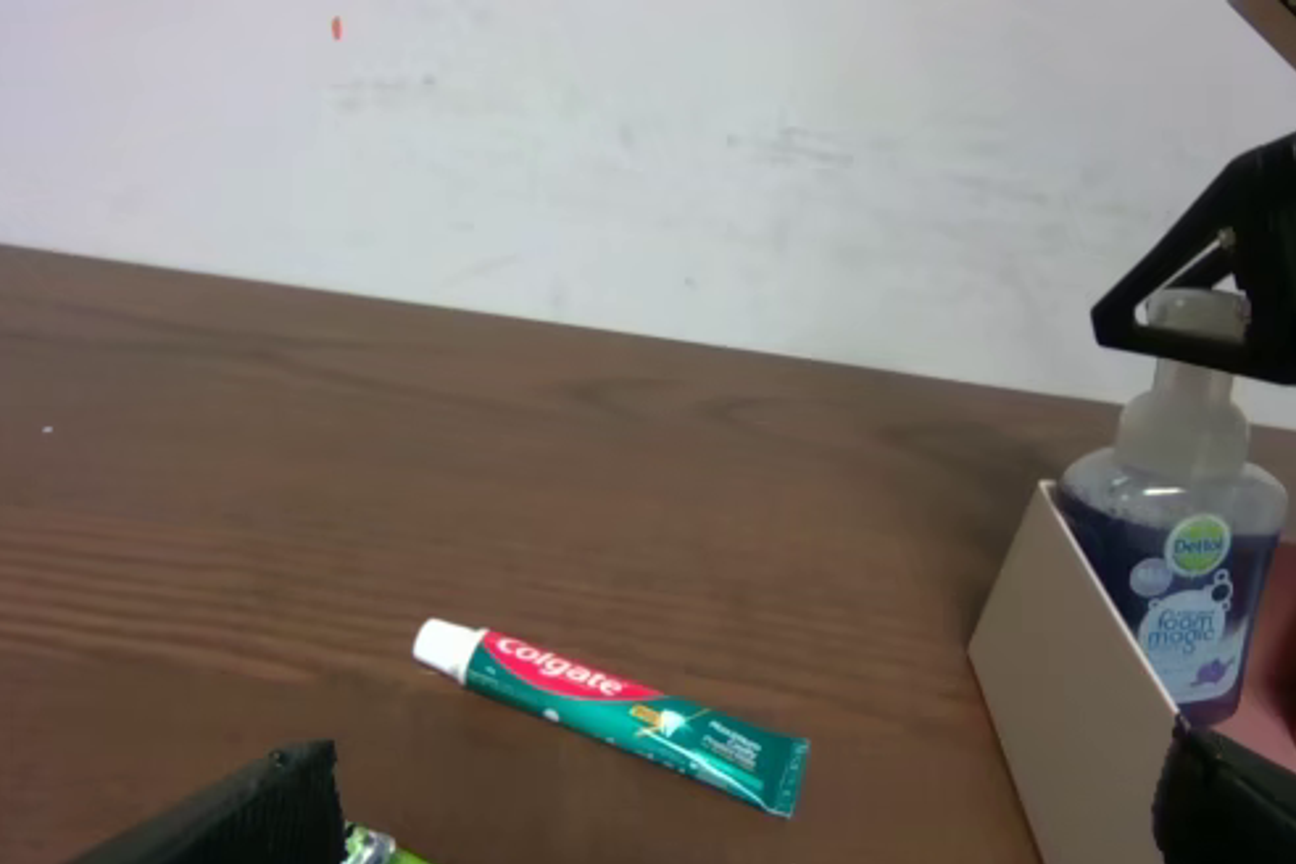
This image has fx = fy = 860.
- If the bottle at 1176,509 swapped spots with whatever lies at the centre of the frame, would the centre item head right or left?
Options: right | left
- right
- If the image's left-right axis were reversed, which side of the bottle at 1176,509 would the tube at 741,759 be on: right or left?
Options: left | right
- right
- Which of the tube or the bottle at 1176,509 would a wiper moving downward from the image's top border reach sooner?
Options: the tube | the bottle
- the bottle
